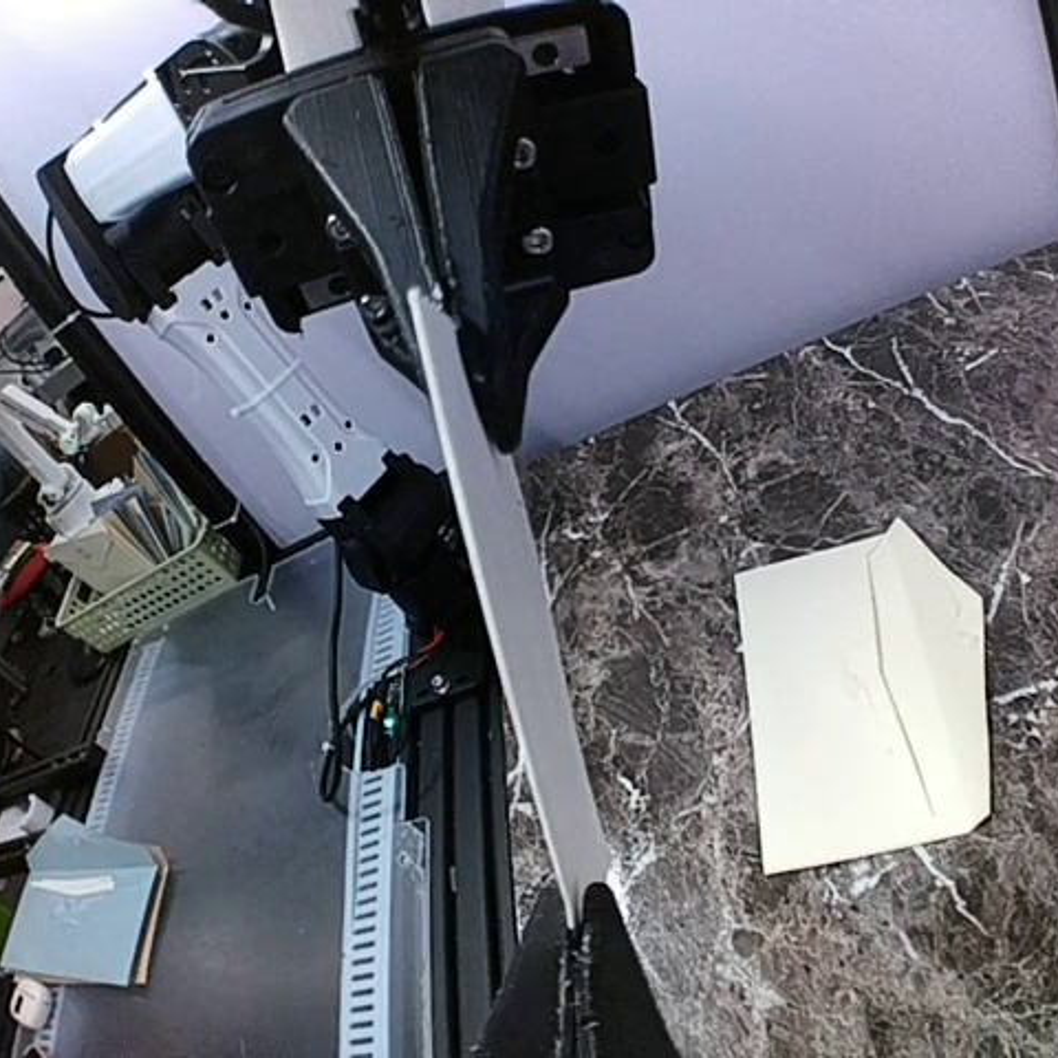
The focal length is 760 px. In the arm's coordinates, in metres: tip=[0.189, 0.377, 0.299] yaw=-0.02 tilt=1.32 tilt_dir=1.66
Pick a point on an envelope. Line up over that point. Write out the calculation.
Envelope: pixel (860, 633)
Going straight down, the gripper lands: below the image
Offset right in the image ≈ 0.069 m
Offset up in the image ≈ 0.253 m
Image right, in the arm's axes = (cos(yaw), sin(yaw)) = (cos(-0.02), sin(-0.02)) = (1.000, -0.020)
Image up, in the arm's axes = (-sin(yaw), cos(yaw)) = (0.020, 1.000)
Move = offset right * image right + offset up * image up = 0.069 * (1.000, -0.020) + 0.253 * (0.020, 1.000) = (0.074, 0.252) m
New position = tip + move = (0.189, 0.377) + (0.074, 0.252) = (0.263, 0.629) m
Length of the move = sqrt(0.074^2 + 0.252^2) = 0.263 m
Lined up to begin with (within 0.02 m)? 0.263 >= 0.02, so no
